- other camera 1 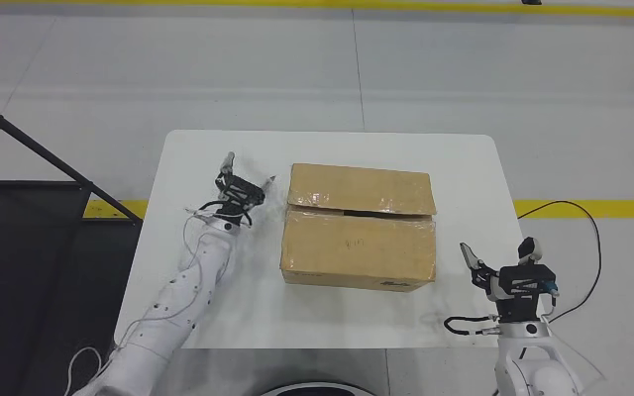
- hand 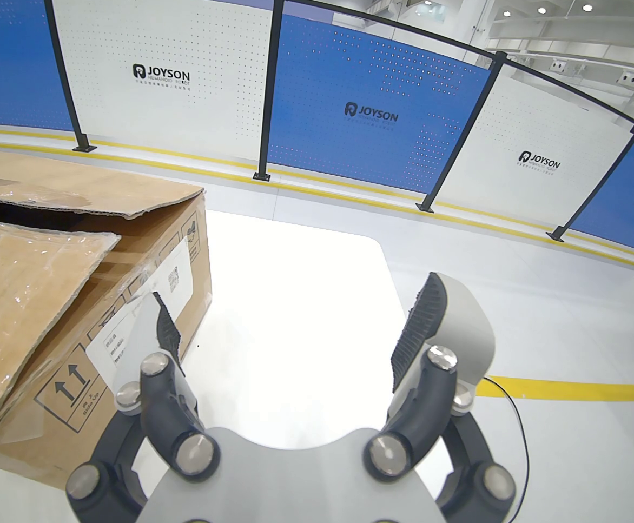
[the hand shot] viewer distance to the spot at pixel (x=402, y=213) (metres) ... 2.27
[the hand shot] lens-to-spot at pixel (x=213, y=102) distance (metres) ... 1.88
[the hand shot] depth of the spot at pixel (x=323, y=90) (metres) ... 1.86
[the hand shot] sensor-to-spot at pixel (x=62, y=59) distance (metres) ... 1.60
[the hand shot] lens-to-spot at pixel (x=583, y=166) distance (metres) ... 2.32
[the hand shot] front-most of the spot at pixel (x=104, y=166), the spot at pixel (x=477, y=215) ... spot at pixel (x=104, y=166)
